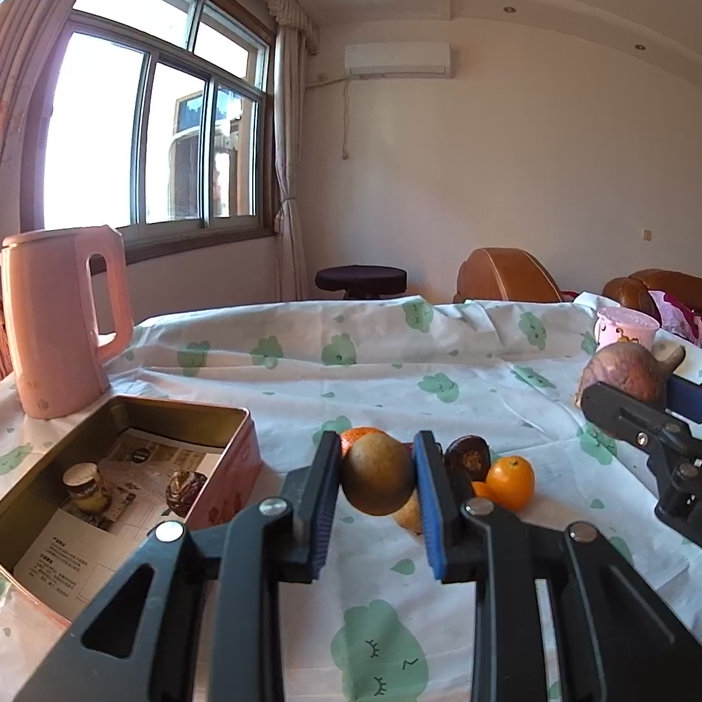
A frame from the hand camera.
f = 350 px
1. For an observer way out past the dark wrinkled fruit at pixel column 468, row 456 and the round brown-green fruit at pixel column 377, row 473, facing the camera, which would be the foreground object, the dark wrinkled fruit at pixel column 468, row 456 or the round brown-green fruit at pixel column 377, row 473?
the dark wrinkled fruit
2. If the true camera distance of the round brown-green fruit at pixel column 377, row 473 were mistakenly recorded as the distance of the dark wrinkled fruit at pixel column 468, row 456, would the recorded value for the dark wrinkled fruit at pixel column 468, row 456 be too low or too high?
too low
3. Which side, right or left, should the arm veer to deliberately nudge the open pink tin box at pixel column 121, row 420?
left
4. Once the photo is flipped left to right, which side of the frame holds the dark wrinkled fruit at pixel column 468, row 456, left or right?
left
